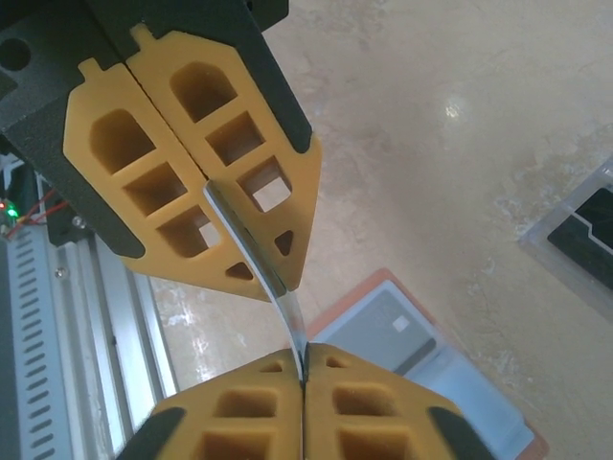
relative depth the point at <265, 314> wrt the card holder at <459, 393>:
5.4 cm.
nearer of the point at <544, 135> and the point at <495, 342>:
The point at <495, 342>.
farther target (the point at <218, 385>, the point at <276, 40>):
The point at <276, 40>.
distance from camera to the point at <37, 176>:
40.7 cm.
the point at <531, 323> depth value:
27.4 cm.
